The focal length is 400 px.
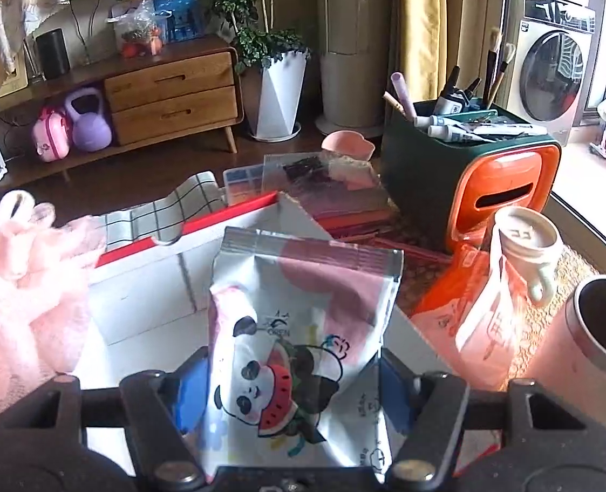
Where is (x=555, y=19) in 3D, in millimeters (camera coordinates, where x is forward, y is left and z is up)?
(1339, -1142, 1039)

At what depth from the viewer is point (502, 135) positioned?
39.5 cm

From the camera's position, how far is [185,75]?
4.635 feet

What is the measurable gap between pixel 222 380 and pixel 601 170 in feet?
7.773

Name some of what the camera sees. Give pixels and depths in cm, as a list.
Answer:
- panda packet [299,325]: 13.5 cm
- white box [154,282]: 34.9 cm

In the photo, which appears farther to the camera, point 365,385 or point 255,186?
point 255,186

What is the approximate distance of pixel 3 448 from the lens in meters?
0.049

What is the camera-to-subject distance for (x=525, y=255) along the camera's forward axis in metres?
0.342

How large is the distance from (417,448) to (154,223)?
51.9cm

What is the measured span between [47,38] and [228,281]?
179.1 centimetres

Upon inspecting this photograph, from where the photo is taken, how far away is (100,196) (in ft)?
4.937

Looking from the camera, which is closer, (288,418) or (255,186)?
(288,418)

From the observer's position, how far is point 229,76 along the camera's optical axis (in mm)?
1479

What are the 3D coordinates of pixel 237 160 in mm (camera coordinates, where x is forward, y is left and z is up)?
(1663, 275, 362)

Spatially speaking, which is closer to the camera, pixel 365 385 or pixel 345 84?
pixel 365 385

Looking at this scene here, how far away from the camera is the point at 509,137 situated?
0.396m

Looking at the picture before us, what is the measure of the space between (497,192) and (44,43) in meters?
1.779

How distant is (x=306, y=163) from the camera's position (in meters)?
0.501
